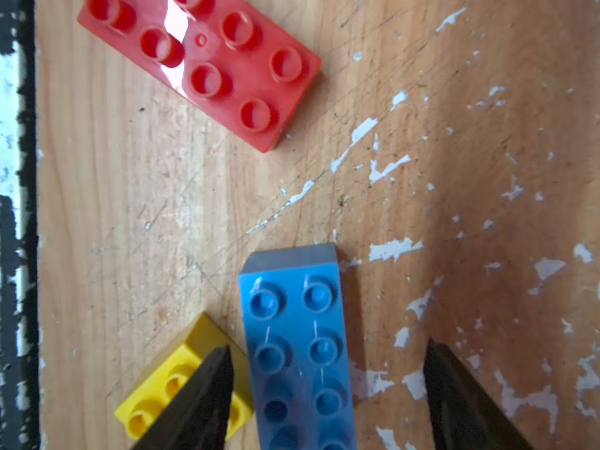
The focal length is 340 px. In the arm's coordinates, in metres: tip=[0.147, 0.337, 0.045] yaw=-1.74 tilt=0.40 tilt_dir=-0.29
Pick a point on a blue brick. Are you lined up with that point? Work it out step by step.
Blue brick: pixel (300, 363)
Going straight down, the gripper lands at: (330, 345)
Error right in the image ≈ -0.010 m
Error up in the image ≈ -0.007 m
Image right, in the arm's axes = (cos(yaw), sin(yaw)) = (cos(-1.74), sin(-1.74)) = (-0.168, -0.986)
Image up, in the arm's axes = (-sin(yaw), cos(yaw)) = (0.986, -0.168)
Move = error right * image right + error up * image up = -0.010 * (-0.168, -0.986) + (-0.007) * (0.986, -0.168) = (-0.005, 0.011) m
Goal = tip + move = (0.147, 0.337) + (-0.005, 0.011) = (0.142, 0.348) m
Length of the move = sqrt((-0.005)^2 + 0.011^2) = 0.012 m
Lined up (within 0.02 m)? 0.012 < 0.02, so yes
